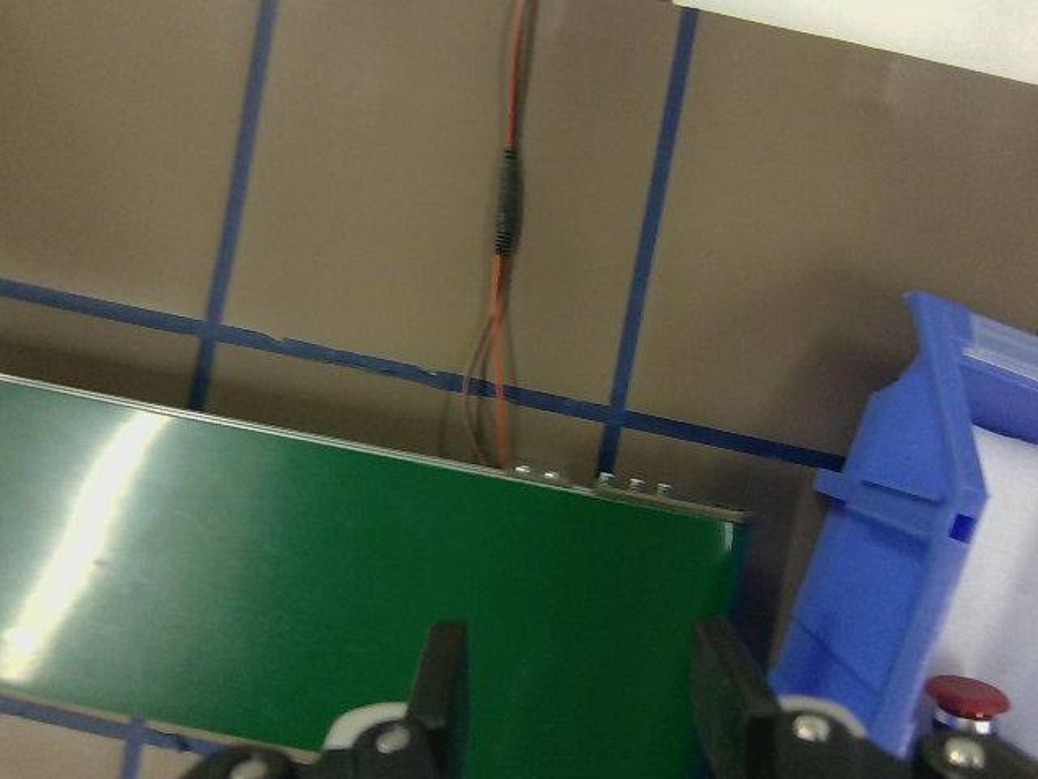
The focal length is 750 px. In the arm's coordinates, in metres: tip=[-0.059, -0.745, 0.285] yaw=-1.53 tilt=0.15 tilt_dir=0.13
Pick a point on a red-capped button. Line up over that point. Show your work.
Red-capped button: at (970, 698)
Spot straight below the gripper: (556, 534)
Error right in the image ~ 0.215 m
Error up in the image ~ -0.095 m
Image right, in the arm's axes = (cos(yaw), sin(yaw)) = (cos(-1.53), sin(-1.53)) = (0.041, -0.999)
Image up, in the arm's axes = (-sin(yaw), cos(yaw)) = (0.999, 0.041)
Move = error right * image right + error up * image up = 0.215 * (0.041, -0.999) + (-0.095) * (0.999, 0.041) = (-0.086, -0.219) m
Goal = tip + move = (-0.059, -0.745) + (-0.086, -0.219) = (-0.145, -0.964) m
Length of the move = sqrt((-0.086)**2 + (-0.219)**2) = 0.235 m
Lined up before moving (within 0.02 m)? 0.235 >= 0.02, so no
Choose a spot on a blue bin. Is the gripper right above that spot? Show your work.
Blue bin: at (910, 495)
Spot straight below the gripper: (556, 534)
Error right in the image ~ 0.161 m
Error up in the image ~ 0.016 m
Image right, in the arm's axes = (cos(yaw), sin(yaw)) = (cos(-1.53), sin(-1.53)) = (0.041, -0.999)
Image up, in the arm's axes = (-sin(yaw), cos(yaw)) = (0.999, 0.041)
Move = error right * image right + error up * image up = 0.161 * (0.041, -0.999) + 0.016 * (0.999, 0.041) = (0.023, -0.160) m
Goal = tip + move = (-0.059, -0.745) + (0.023, -0.160) = (-0.036, -0.905) m
Length of the move = sqrt(0.023**2 + (-0.160)**2) = 0.162 m
Lined up (within 0.02 m)? 0.162 >= 0.02, so no
